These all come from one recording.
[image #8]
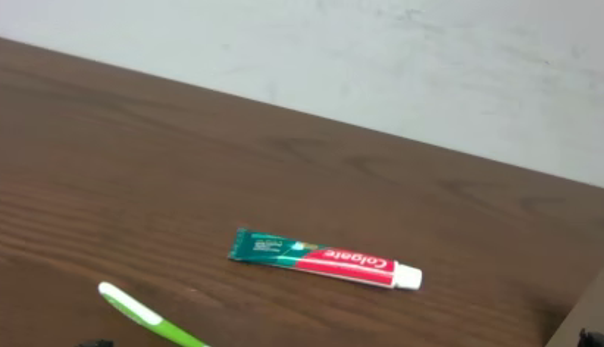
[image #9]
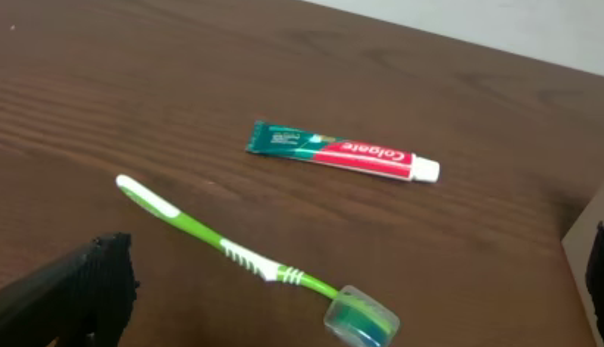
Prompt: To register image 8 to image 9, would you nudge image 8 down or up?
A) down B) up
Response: B)

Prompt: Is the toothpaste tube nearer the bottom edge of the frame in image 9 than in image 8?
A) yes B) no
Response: B)

